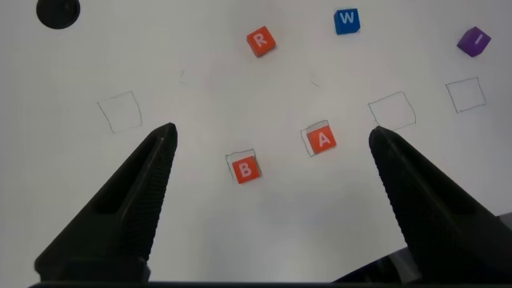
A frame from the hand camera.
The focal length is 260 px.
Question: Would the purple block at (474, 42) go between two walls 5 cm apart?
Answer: yes

